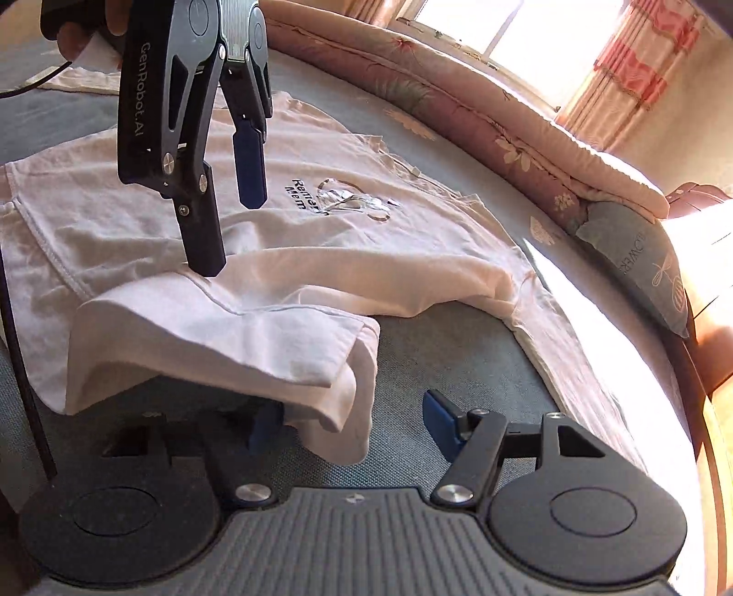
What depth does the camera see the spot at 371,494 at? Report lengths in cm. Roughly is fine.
6
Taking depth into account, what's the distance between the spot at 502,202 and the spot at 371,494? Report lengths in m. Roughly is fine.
0.69
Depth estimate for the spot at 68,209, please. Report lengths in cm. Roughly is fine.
17
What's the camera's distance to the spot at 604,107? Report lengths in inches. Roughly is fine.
58
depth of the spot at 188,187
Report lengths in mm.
111
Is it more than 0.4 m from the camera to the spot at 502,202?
Yep.
